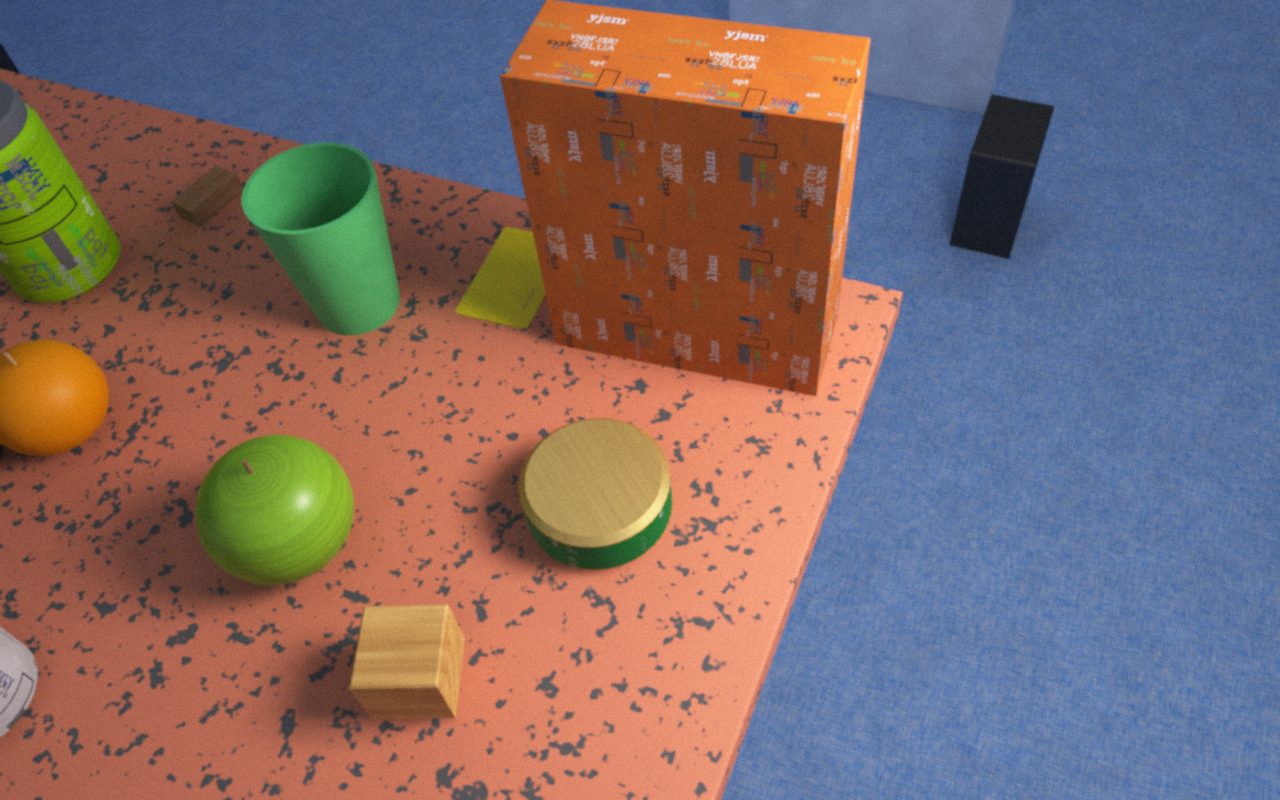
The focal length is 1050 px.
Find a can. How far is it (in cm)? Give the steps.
Location: (596, 493)
Opposite edges: (519, 494), (671, 494)
Span in pixels = 671 - 519 = 152 px
Physical span ≈ 8.4 cm
Distance from the camera = focal length · physical span / span in pixels = 1050 · 8.4 / 152 = 58.0 cm
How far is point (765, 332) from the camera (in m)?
0.62
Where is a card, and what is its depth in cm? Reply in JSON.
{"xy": [507, 282], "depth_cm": 72.7}
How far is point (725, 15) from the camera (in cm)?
249.6
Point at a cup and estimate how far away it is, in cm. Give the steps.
Location: (335, 251)
Opposite edges: (283, 152), (394, 312)
Span in pixels = √((394 - 283)² + (312 - 152)²) = 195 px
Physical span ≈ 12.2 cm
Distance from the camera = focal length · physical span / span in pixels = 1050 · 12.2 / 195 = 65.7 cm
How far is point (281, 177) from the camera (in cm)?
66.8
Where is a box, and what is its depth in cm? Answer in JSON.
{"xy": [689, 185], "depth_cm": 54.3}
